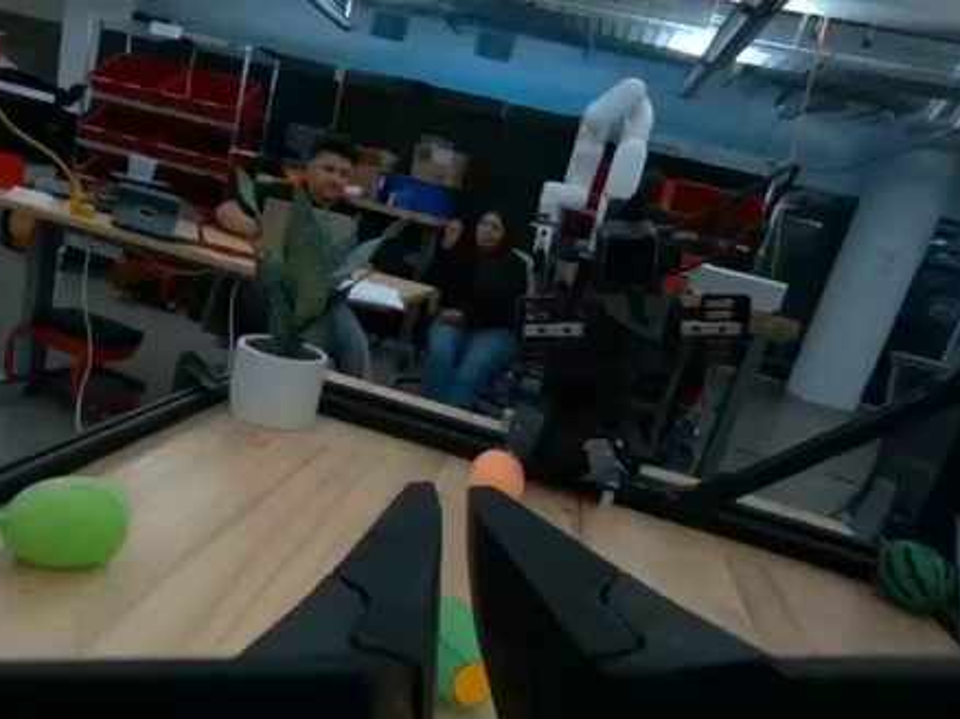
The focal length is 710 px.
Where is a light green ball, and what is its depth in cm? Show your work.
Location: (62, 525)
Edges: (53, 478), (53, 566)
Apparent size = 566 − 478 = 88 px
Actual size ≈ 5.3 cm
Depth = focal length × actual size ÷ apparent size = 710 × 5.3 ÷ 88 = 42.8 cm
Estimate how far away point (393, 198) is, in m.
4.07
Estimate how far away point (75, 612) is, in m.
0.38
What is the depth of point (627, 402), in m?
0.73
